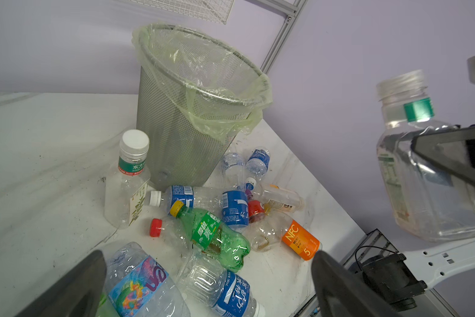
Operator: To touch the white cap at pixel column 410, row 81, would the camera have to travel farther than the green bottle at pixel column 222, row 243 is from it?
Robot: No.
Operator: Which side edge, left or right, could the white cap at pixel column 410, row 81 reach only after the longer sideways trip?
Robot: Left.
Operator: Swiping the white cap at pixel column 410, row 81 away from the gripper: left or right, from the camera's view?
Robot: Right.
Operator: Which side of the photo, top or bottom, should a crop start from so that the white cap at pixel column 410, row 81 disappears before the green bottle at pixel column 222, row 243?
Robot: Top.
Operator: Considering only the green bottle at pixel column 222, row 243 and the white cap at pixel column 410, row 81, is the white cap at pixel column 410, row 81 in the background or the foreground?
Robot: The foreground.
